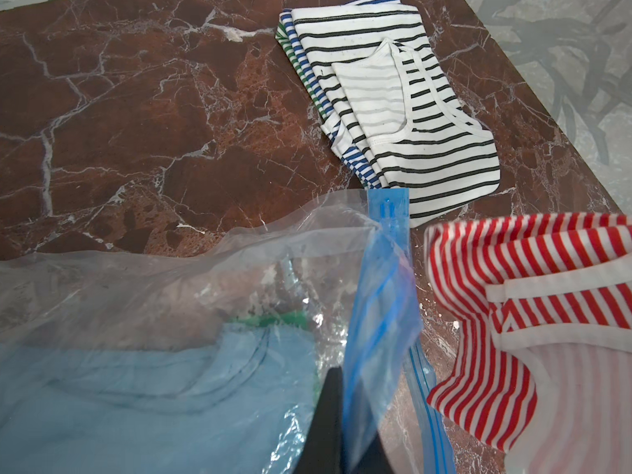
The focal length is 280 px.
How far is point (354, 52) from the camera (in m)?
0.381
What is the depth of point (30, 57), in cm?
28.1
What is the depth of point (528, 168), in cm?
45.6
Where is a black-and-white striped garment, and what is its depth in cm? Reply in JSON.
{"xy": [433, 149], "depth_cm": 37.6}
